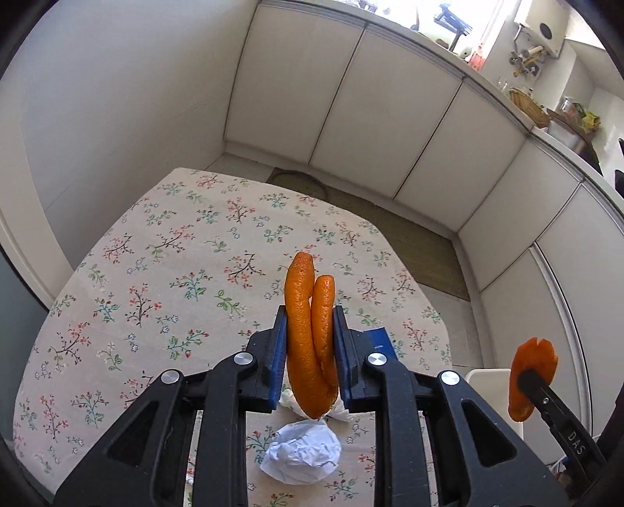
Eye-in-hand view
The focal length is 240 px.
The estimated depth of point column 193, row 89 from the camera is 52.3cm.
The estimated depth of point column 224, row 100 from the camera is 74.2cm.
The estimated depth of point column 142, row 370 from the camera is 19.6cm.
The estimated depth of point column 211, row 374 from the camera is 6.6cm.
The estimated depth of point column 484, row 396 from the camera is 39.8cm.
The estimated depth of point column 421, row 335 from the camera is 35.5cm.
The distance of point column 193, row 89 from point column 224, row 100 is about 24.4cm.
